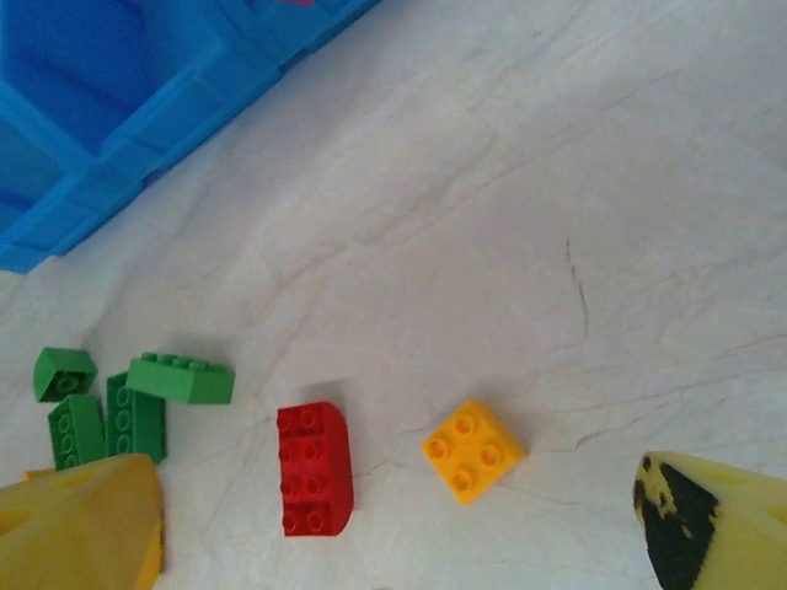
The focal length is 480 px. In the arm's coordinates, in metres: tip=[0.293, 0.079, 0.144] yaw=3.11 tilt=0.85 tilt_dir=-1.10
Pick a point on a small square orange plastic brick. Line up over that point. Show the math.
Small square orange plastic brick: pixel (471, 449)
Where the gripper would land: (545, 448)
Offset right in the image ≈ -0.026 m
Offset up in the image ≈ 0.000 m
Image right, in the arm's axes = (cos(yaw), sin(yaw)) = (cos(3.11), sin(3.11)) = (-1.000, 0.032)
Image up, in the arm's axes = (-sin(yaw), cos(yaw)) = (-0.032, -1.000)
Move = offset right × image right + offset up × image up = -0.026 × (-1.000, 0.032) + 0.000 × (-0.032, -1.000) = (0.026, -0.001) m
Target = tip + move = (0.293, 0.079) + (0.026, -0.001) = (0.319, 0.078) m
Length of the move = √(0.026² + (-0.001)²) = 0.026 m
Already lined up (within 0.02 m)? 0.026 ≥ 0.02, so no
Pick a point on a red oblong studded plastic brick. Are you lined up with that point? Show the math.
Red oblong studded plastic brick: pixel (317, 498)
Where the gripper would land: (545, 448)
Offset right in the image ≈ -0.107 m
Offset up in the image ≈ -0.024 m
Image right, in the arm's axes = (cos(yaw), sin(yaw)) = (cos(3.11), sin(3.11)) = (-1.000, 0.032)
Image up, in the arm's axes = (-sin(yaw), cos(yaw)) = (-0.032, -1.000)
Move = offset right × image right + offset up × image up = -0.107 × (-1.000, 0.032) + (-0.024) × (-0.032, -1.000) = (0.108, 0.021) m
Target = tip + move = (0.293, 0.079) + (0.108, 0.021) = (0.401, 0.100) m
Length of the move = √(0.108² + 0.021²) = 0.110 m
Lined up (within 0.02 m)? 0.110 ≥ 0.02, so no
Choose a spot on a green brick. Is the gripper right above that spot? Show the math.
Green brick: pixel (64, 371)
Where the gripper would land: (545, 448)
Offset right in the image ≈ -0.341 m
Offset up in the image ≈ 0.051 m
Image right, in the arm's axes = (cos(yaw), sin(yaw)) = (cos(3.11), sin(3.11)) = (-1.000, 0.032)
Image up, in the arm's axes = (-sin(yaw), cos(yaw)) = (-0.032, -1.000)
Move = offset right × image right + offset up × image up = -0.341 × (-1.000, 0.032) + 0.051 × (-0.032, -1.000) = (0.339, -0.062) m
Target = tip + move = (0.293, 0.079) + (0.339, -0.062) = (0.632, 0.017) m
Length of the move = √(0.339² + (-0.062)²) = 0.345 m
Lined up (within 0.02 m)? 0.345 ≥ 0.02, so no
